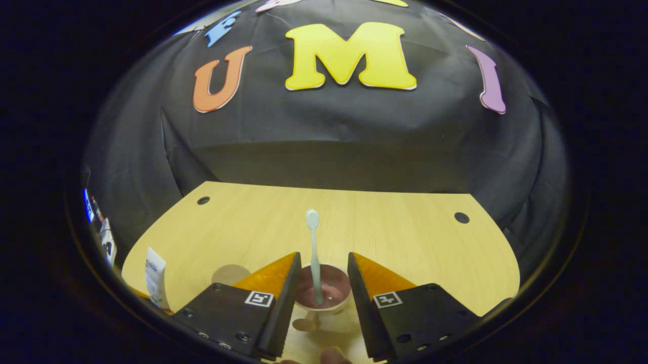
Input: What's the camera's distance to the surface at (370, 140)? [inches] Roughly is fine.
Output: Approximately 16 inches
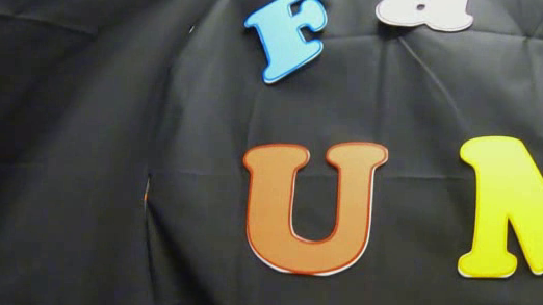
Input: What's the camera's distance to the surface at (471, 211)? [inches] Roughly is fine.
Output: Approximately 20 inches
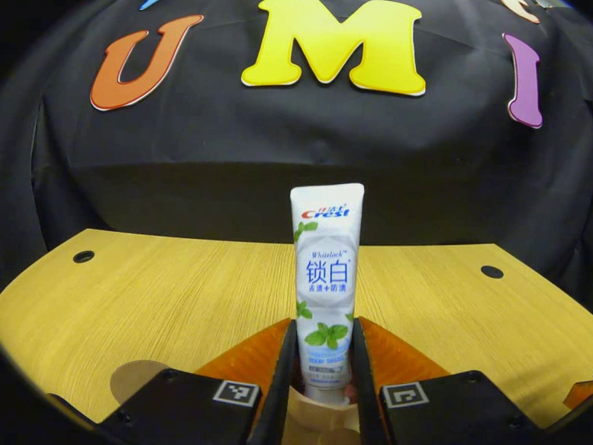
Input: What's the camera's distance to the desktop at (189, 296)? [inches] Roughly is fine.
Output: Approximately 13 inches
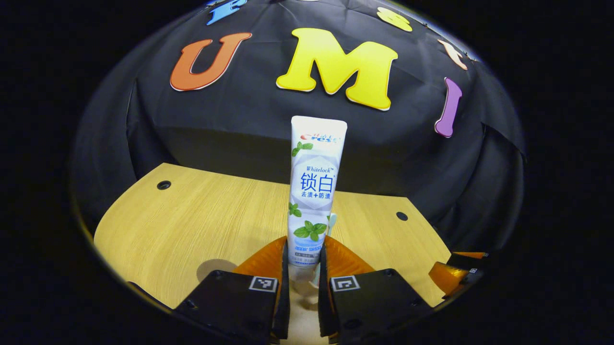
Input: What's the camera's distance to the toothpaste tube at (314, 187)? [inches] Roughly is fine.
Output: Approximately 4 inches
